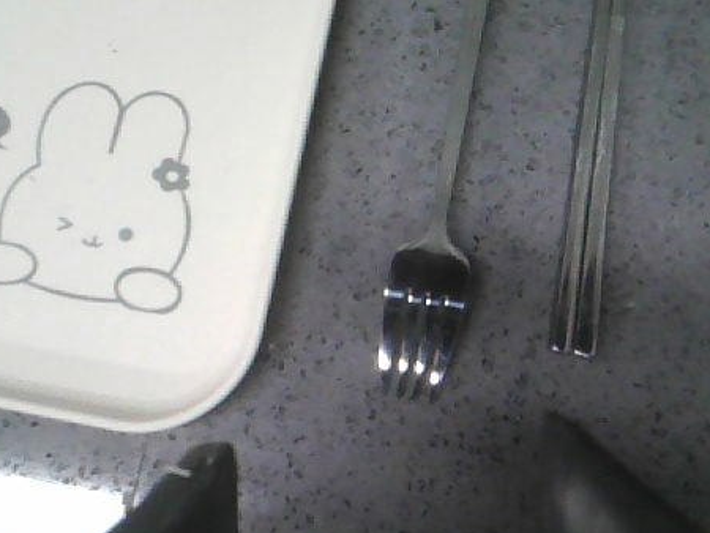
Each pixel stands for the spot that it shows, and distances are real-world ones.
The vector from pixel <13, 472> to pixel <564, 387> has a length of 16.7 centimetres.
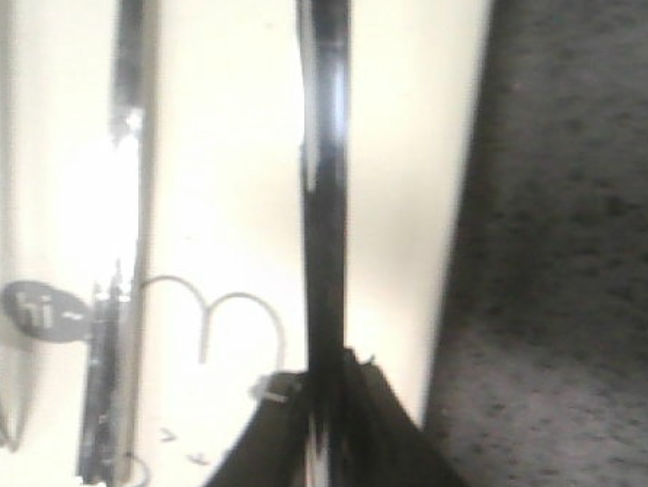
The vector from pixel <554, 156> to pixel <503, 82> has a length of 2.1 centimetres.
